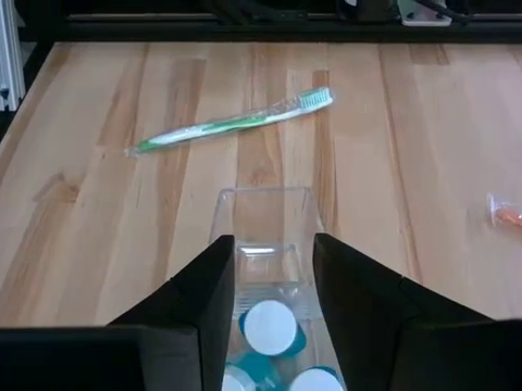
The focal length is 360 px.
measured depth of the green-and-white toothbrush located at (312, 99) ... 32.9 centimeters
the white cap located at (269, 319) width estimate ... 2.2 centimeters
